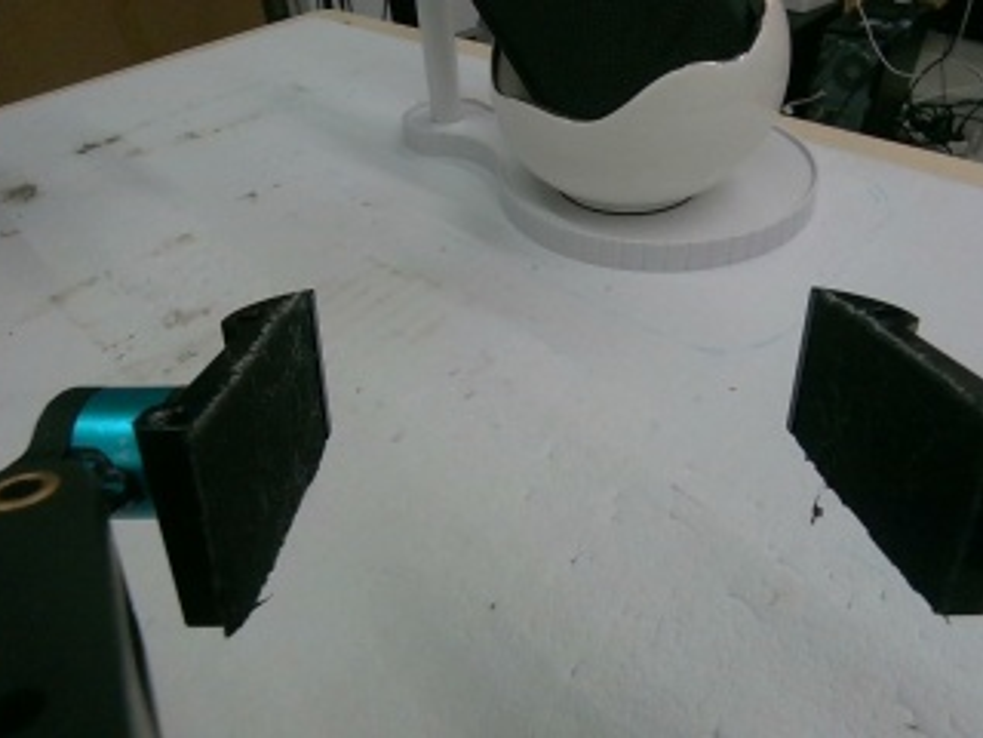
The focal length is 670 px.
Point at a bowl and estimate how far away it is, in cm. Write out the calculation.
Position in the image: (643, 158)
Edge pixels: (508, 145), (783, 92)
Apparent span = √((783 - 508)² + (145 - 92)²) = 280 px
Real span ≈ 12.0 cm
Distance from the camera = focal length × real span / apparent span = 670 × 12.0 / 280 = 28.7 cm
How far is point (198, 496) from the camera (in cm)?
6.9
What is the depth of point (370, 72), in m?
0.540
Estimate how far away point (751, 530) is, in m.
0.203
